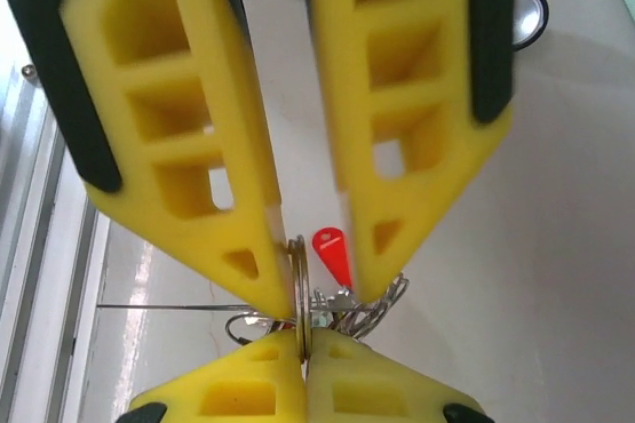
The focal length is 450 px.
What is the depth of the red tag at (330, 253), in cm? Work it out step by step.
True size ≈ 3.2 cm
Opposite edges: (326, 227), (334, 278)
Size in pixels = sqrt((334 - 326)^2 + (278 - 227)^2) = 52 px
Distance from the camera = focal length * true size / size in pixels = 450 * 3.2 / 52 = 27.7 cm
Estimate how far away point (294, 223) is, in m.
0.29
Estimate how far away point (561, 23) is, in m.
0.33
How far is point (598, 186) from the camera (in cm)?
29.7
